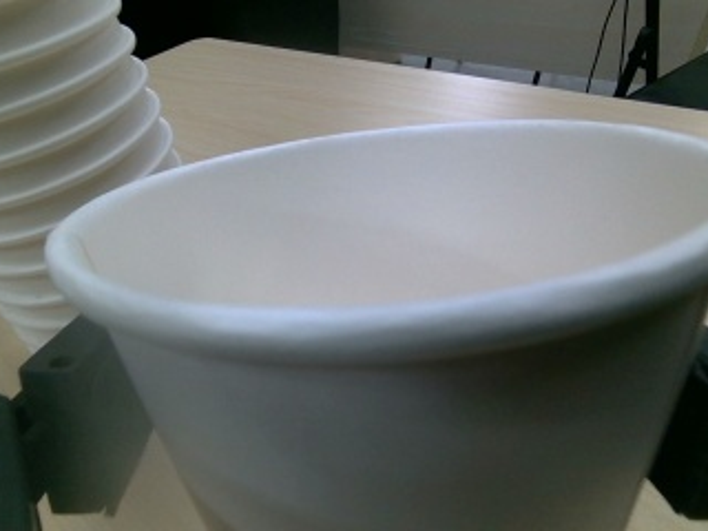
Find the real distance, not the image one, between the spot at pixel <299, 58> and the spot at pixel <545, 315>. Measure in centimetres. I get 56.2 cm.
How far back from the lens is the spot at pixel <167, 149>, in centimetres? Around 17.1 cm.
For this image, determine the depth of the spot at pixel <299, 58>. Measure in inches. The depth is 21.3 in.
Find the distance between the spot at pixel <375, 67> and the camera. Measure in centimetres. Roughly 50.4 cm from the viewpoint.
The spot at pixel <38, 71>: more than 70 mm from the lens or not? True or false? True
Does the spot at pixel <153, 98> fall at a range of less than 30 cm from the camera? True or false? True
